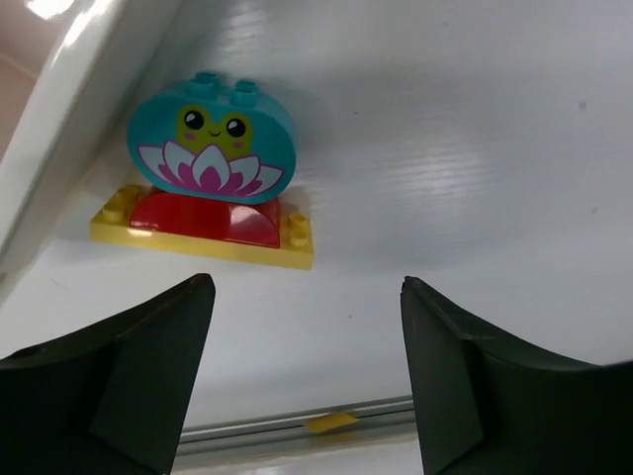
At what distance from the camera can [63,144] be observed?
9.4 centimetres

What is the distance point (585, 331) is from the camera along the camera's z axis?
0.853ft

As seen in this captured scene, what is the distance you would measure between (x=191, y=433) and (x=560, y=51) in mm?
327

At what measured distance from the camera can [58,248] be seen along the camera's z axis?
200mm

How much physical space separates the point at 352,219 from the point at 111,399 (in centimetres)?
14.4

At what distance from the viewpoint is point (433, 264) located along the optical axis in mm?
222

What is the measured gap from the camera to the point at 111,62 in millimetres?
93

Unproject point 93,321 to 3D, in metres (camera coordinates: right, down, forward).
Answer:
(-0.131, 0.047, 0.227)

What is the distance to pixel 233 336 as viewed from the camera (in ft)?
0.79

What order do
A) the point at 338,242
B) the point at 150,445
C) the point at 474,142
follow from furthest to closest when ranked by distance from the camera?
the point at 338,242, the point at 474,142, the point at 150,445

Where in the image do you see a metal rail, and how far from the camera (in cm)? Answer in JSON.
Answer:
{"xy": [297, 426], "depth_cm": 29.4}

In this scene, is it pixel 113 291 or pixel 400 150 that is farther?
pixel 113 291

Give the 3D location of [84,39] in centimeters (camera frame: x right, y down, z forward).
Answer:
(-4.5, -3.9, 7.4)

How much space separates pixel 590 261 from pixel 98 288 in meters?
0.28

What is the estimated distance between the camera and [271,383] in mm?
266

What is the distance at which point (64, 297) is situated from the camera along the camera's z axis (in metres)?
0.22

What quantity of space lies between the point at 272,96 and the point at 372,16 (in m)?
0.05

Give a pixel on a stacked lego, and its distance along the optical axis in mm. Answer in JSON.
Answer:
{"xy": [211, 188], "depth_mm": 155}

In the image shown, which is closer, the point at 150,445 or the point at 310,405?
the point at 150,445
